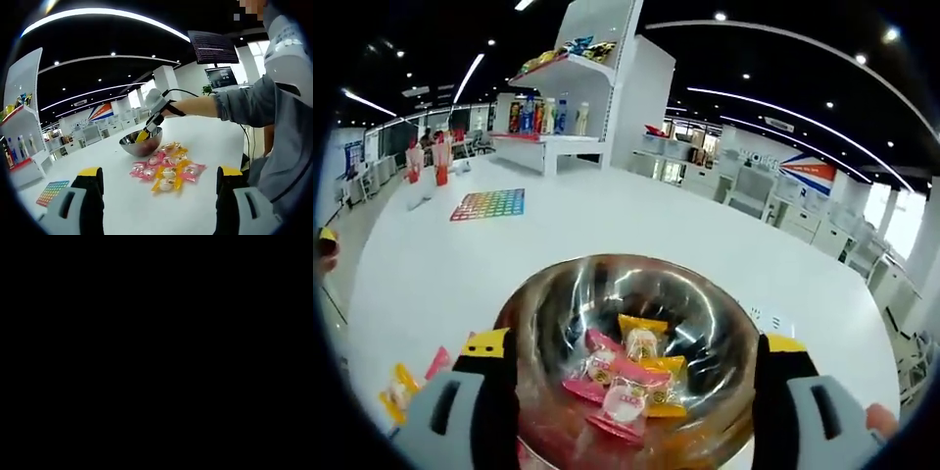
the bowl at (142, 144) z distance from camera (m): 0.4
the surface at (196, 48) z distance from camera (m): 0.7
the surface at (184, 83) behind the surface at (111, 55) (depth) (m): 2.8
the surface at (191, 180) distance from lens (m): 0.2
